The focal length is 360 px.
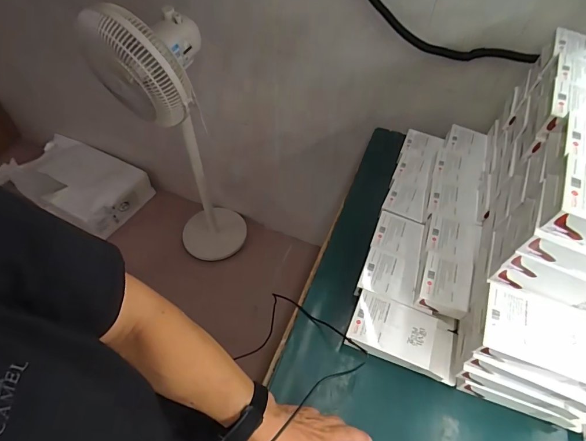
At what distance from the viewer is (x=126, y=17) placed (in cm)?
72.6

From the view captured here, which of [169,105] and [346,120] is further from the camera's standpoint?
[346,120]

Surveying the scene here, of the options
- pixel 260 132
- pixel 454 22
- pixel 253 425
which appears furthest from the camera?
pixel 260 132

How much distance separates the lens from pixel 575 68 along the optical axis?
0.596 meters

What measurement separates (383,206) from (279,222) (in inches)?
34.69

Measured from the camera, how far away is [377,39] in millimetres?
1051

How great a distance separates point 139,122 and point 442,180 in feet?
4.260

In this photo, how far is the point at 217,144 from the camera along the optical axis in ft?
4.835

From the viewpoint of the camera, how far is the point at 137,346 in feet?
1.271

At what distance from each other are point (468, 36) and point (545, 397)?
0.818m

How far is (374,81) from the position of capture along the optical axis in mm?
1114

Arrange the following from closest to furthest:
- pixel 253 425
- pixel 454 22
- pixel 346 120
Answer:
pixel 253 425 → pixel 454 22 → pixel 346 120

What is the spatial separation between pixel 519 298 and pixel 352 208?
0.465 meters

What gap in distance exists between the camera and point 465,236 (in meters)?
0.694

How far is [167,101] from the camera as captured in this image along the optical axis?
2.657 feet

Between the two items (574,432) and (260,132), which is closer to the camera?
(574,432)

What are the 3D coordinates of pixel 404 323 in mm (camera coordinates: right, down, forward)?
(190, 175, 615)

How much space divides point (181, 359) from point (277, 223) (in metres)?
1.232

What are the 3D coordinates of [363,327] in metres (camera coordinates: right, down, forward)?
(0.118, 0.180, 0.608)

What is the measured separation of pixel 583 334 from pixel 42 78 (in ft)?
7.021

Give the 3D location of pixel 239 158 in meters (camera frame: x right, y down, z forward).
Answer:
(-0.219, -0.256, 1.484)

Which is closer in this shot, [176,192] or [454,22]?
[454,22]

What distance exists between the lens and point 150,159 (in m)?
1.694
